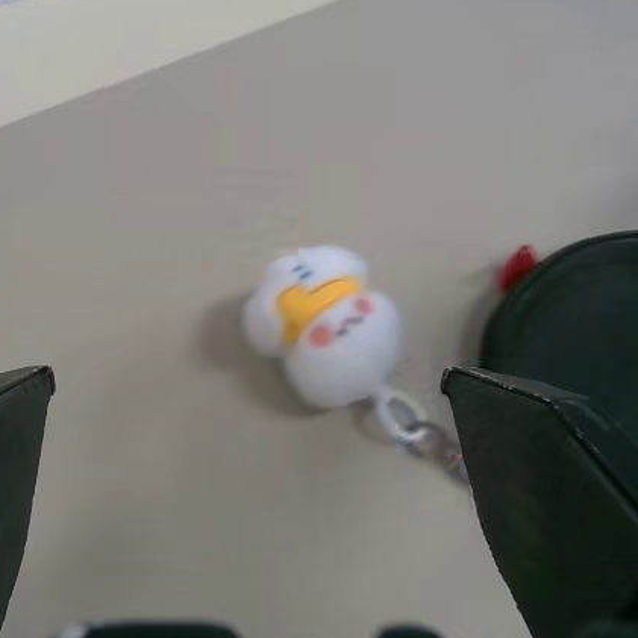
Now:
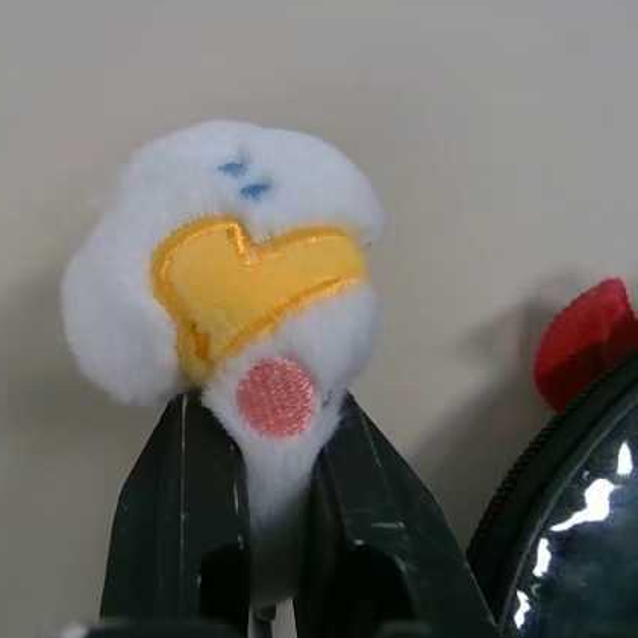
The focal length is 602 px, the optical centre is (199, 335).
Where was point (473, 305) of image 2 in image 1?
[466, 263]
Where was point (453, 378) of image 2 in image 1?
[461, 292]
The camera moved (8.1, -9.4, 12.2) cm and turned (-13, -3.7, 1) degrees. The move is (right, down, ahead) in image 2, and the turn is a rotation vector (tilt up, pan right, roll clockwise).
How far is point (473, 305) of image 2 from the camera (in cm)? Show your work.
Same point in image 1: (466, 263)
Lens distortion: small
Without the rotation = (466, 263) rotated by (13, 3.7, -1) degrees = (529, 107)
Disparity in y = 107 − 305 = -198 px
Pixels from centre = 107 − 335 = -228 px
Depth = (focal length × move down − pixels from centre × move ahead) ÷ disparity = (602 × (-9.4) − (-228) × 12.2) ÷ (-198) = (-5658.8 − (-2781.6)) ÷ (-198) = -2877.2 ÷ (-198) = 14.5 cm
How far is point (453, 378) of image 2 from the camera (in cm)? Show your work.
Same point in image 1: (461, 292)
Lens distortion: small
Without the rotation = (461, 292) rotated by (13, 3.7, -1) degrees = (520, 141)
Disparity in y = 141 − 378 = -237 px
Pixels from centre = 141 − 335 = -194 px
Depth = (focal length × move down − pixels from centre × move ahead) ÷ disparity = (602 × (-9.4) − (-194) × 12.2) ÷ (-237) = (-5658.8 − (-2366.8)) ÷ (-237) = -3292 ÷ (-237) = 13.9 cm
